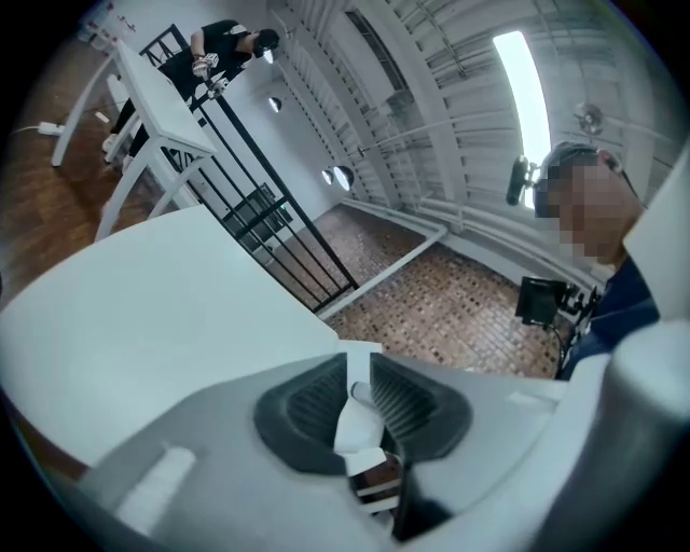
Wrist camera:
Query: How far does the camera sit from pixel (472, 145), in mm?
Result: Around 1225 mm
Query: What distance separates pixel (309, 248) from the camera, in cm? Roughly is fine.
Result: Around 404 cm
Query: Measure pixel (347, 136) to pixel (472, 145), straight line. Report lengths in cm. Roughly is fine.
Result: Around 311 cm
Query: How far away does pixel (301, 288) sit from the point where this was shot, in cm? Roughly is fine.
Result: Around 298 cm
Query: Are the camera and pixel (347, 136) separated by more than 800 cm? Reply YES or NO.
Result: NO
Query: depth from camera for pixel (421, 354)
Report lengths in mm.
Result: Around 1288 mm
